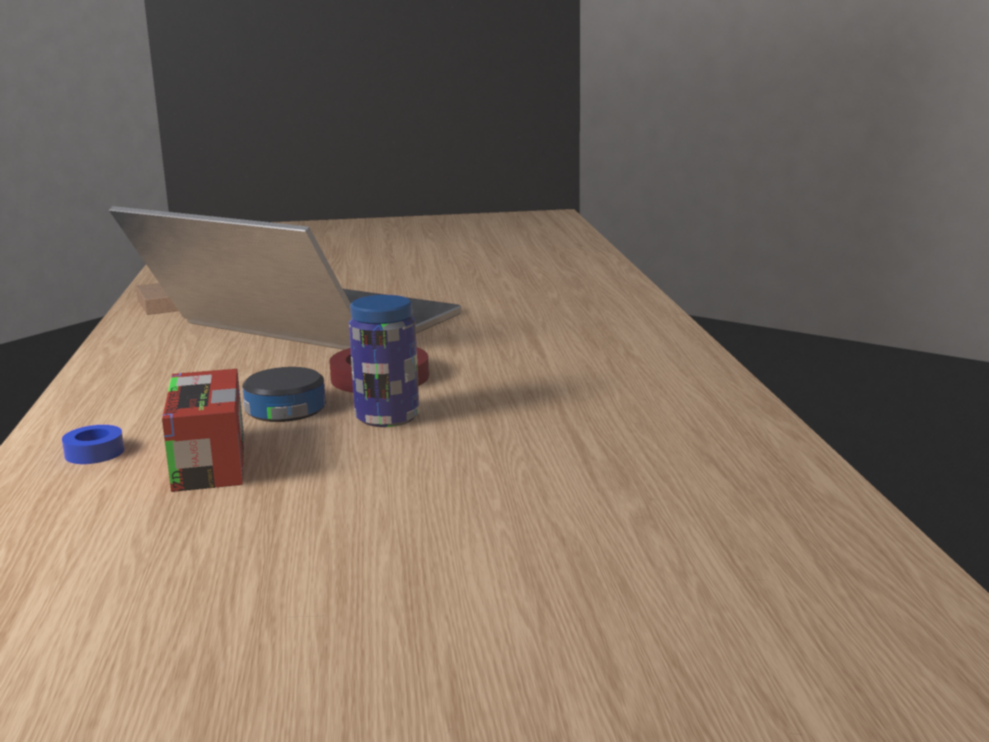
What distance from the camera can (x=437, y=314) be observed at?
4.834 ft

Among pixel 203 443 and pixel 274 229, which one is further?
pixel 274 229

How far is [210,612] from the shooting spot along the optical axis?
0.783 metres

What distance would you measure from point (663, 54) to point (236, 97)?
2.761 meters

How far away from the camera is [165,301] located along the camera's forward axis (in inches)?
61.11

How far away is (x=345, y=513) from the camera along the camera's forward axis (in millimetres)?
931

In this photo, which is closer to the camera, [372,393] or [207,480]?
[207,480]

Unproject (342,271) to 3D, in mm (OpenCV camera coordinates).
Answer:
(-244, -160, 1775)

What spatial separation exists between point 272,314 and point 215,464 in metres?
0.437

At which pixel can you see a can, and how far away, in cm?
(283, 394), 112.5 cm

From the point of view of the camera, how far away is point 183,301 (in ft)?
4.802

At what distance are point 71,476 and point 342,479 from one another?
253 mm

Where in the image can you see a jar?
[384, 360]

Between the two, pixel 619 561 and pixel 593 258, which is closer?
pixel 619 561

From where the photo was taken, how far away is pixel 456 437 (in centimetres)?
108.8

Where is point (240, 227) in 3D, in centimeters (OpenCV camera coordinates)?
(-29.1, -16.4, 126.5)

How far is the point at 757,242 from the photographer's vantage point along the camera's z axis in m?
4.465

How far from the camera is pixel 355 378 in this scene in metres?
1.110

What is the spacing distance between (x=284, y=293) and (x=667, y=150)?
3.500 m
